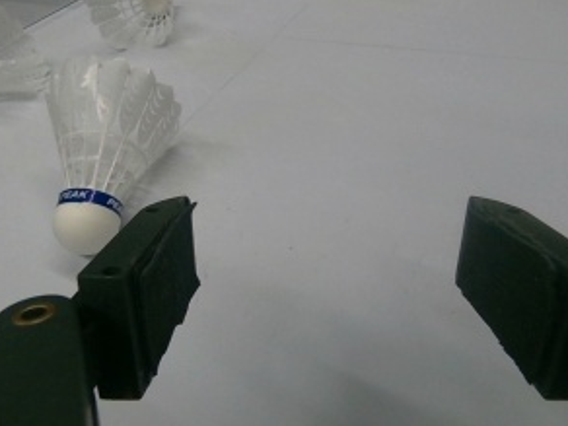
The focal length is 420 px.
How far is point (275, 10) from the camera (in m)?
0.344
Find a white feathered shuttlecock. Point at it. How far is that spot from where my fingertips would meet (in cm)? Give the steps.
Where the fingertips would meet: pixel (326, 246), depth ~ 11.2 cm
White feathered shuttlecock: pixel (113, 109), depth ~ 18.0 cm
Ahead = object depth - fingertip depth = 18.0 - 11.2 = 6.8 cm
Right of the fingertips ~ -8.5 cm
Down from the fingertips ~ -5.3 cm
Distance = sqrt(ahead**2 + right**2 + down**2) = sqrt(6.8**2 + (-8.5)**2 + (-5.3)**2) = 12.1 cm
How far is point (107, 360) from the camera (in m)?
0.072
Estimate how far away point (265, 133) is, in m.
0.227
